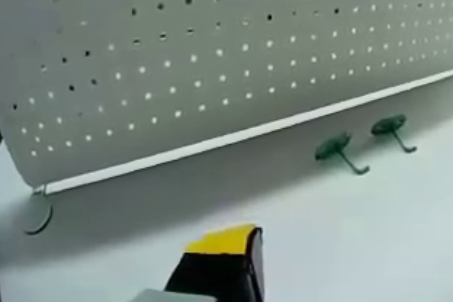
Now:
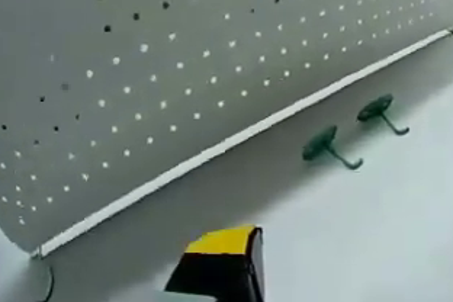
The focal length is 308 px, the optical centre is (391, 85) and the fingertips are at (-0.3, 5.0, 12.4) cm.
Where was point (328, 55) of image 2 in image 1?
[353, 71]
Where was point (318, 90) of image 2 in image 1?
[339, 101]
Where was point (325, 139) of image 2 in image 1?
[338, 144]
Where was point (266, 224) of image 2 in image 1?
[270, 218]
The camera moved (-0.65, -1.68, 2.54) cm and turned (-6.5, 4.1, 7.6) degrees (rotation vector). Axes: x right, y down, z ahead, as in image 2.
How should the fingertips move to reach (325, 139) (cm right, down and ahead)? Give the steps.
In image 1: (338, 144)
Lens distortion: small
Without the rotation = (338, 144) rotated by (6.5, -4.1, -7.6) degrees = (322, 117)
Shift in y = 117 - 139 = -22 px
Pixels from centre = 117 - 85 = 32 px
Depth = (focal length * move down - pixels from centre * move ahead) / shift = (308 * (-1.68) - 32 * 2.54) / (-22) = (-517.44 - 81.28) / (-22) = -598.72 / (-22) = 27.2 cm
Right of the camera ~ -5.9 cm
Down from the camera ~ 5.0 cm
Offset = (right, down, depth) - fingertips = (-5.9, 5.0, 27.2) - (-0.3, 5.0, 12.4) = (-5.6, 0.0, 14.8) cm
If I closed now, would that point be between the fingertips? no
